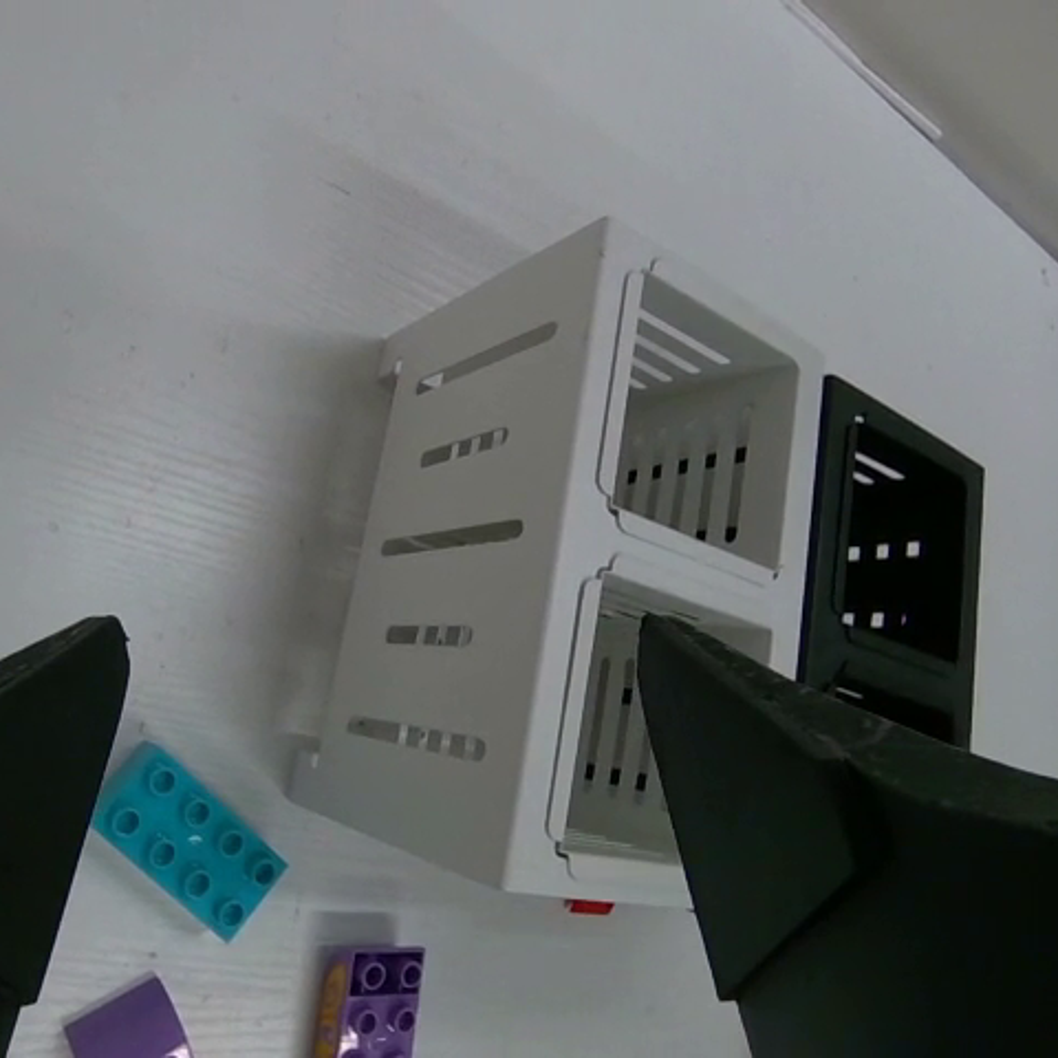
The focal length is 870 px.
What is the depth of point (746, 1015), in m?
0.105
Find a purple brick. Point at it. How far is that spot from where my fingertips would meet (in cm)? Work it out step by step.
Where the fingertips would meet: pixel (375, 635), depth ≈ 14.9 cm
Purple brick: pixel (371, 986), depth ≈ 30.6 cm
Forward = object depth - fingertip depth = 30.6 - 14.9 = 15.7 cm
Right of the fingertips ≈ -0.8 cm
Down from the fingertips ≈ 14.3 cm
Distance = sqrt(forward^2 + right^2 + down^2) = sqrt(15.7^2 + (-0.8)^2 + 14.3^2) = 21.3 cm
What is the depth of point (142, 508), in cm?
29.9
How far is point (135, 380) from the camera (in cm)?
30.2
